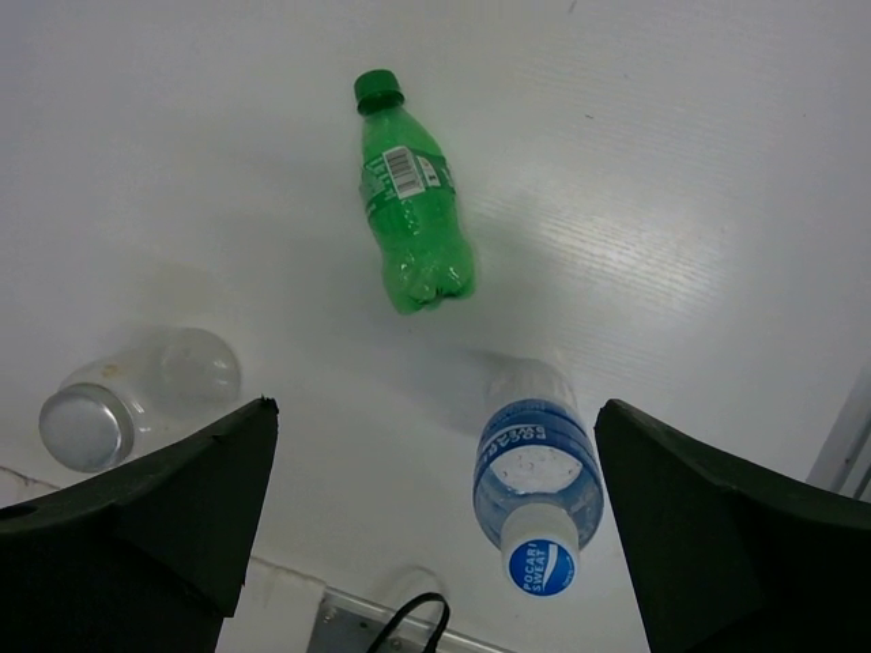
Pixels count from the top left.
**Question:** Left or right of the gripper: the bottle at pixel (406, 184)? Reply in plain English.
**Answer:** With respect to the fingers, the bottle at pixel (406, 184) is located on the left.

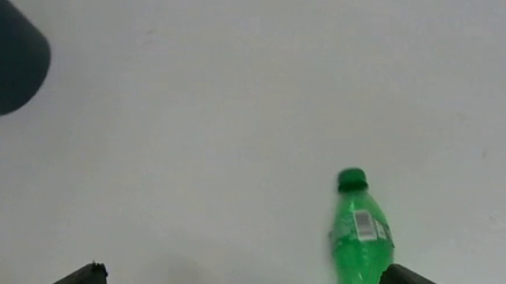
**Question:** Left or right of the gripper: the green bottle? Reply in plain English.
**Answer:** With respect to the fingers, the green bottle is located on the right.

